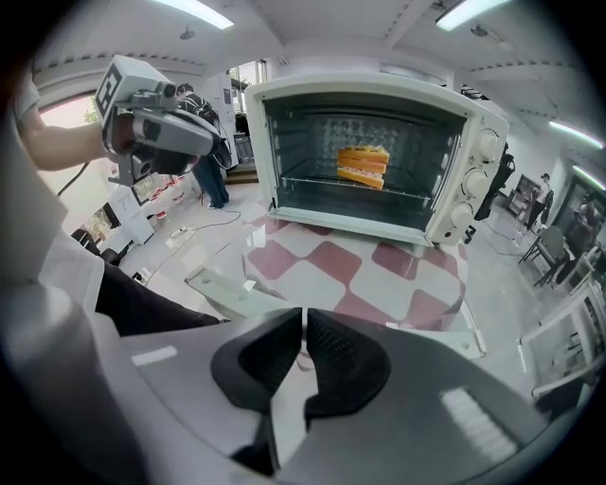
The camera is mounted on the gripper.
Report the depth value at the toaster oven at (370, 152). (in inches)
It's 8.7 in away.
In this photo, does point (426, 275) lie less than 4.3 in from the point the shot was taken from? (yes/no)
no
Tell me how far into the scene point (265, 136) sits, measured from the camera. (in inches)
Point (265, 136) sits about 8.6 in away.
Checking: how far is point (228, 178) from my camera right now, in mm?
Its depth is about 2624 mm.
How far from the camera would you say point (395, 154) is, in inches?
I'd estimate 13.7 in.
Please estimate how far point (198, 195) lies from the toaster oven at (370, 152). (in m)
Estimated: 2.939 m.
